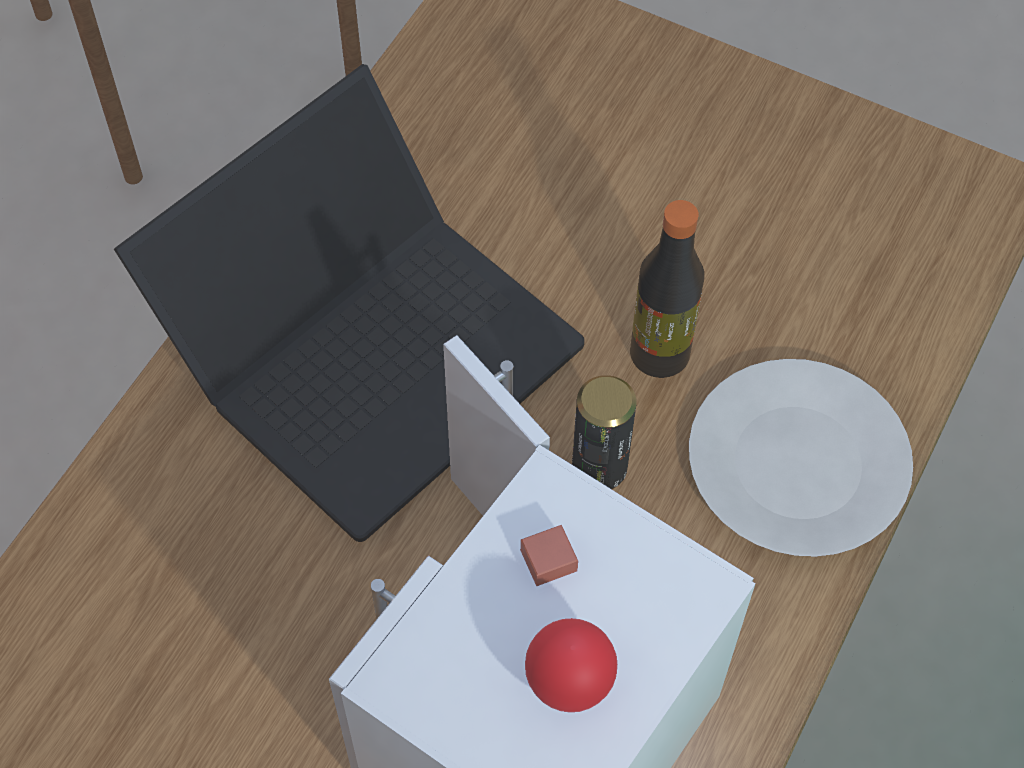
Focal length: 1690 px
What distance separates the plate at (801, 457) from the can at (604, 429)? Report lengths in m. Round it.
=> 0.2 m
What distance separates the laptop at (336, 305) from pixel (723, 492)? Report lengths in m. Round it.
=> 0.4 m
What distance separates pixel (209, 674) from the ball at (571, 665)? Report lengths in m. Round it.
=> 0.5 m
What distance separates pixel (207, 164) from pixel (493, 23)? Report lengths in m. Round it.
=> 0.8 m
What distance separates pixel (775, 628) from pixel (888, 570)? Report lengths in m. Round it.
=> 0.8 m
